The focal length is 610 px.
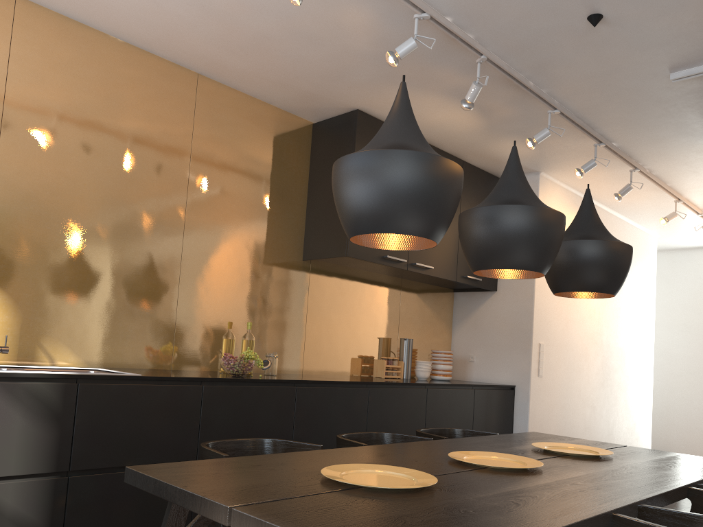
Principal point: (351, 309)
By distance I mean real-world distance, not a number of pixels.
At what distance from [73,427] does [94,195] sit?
4.61 feet

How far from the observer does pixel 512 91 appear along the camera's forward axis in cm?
385

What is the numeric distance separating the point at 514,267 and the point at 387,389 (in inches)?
80.2

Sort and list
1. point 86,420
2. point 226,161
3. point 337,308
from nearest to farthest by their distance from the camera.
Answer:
point 86,420, point 226,161, point 337,308

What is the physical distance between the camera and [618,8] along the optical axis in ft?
9.52

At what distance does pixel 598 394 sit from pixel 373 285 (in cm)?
287

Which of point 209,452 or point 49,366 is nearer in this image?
point 209,452

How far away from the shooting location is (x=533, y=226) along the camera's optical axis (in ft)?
7.23

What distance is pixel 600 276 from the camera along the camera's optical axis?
2.72 meters

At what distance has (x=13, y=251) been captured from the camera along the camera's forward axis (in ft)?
10.2

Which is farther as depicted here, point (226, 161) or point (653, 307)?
point (653, 307)

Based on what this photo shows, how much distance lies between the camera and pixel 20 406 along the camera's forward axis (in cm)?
250

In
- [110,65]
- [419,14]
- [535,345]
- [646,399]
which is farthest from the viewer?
[646,399]

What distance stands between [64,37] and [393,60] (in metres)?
1.81

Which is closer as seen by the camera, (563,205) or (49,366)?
(49,366)

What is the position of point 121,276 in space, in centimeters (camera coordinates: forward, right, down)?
(353, -134, -19)

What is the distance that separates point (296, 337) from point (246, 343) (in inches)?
22.5

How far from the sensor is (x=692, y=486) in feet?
7.17

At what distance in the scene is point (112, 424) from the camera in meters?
2.77

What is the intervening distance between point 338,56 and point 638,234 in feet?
16.4

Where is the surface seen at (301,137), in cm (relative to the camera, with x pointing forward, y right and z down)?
(452, -37, -128)

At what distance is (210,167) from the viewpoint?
396cm

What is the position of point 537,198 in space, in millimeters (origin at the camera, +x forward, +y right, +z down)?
(2322, 710, -423)
